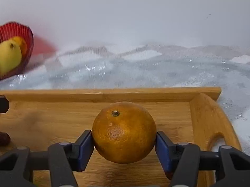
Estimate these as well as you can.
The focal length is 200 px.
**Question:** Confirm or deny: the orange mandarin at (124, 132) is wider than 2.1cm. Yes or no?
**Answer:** Yes.

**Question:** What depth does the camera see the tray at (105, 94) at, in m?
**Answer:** 0.271m.

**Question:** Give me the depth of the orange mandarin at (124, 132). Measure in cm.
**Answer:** 12.4cm.

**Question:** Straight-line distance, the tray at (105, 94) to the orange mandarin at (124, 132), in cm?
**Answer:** 15.1cm.

